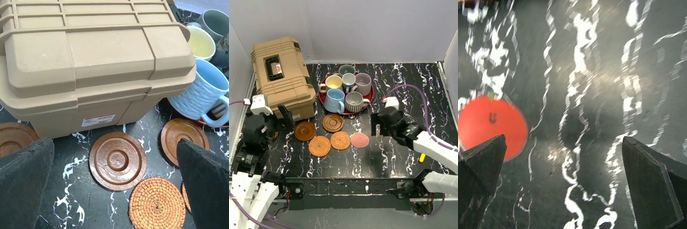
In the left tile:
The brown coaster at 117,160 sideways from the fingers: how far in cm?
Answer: 0.2 cm to the right
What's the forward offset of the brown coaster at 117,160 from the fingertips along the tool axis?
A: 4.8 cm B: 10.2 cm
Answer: B
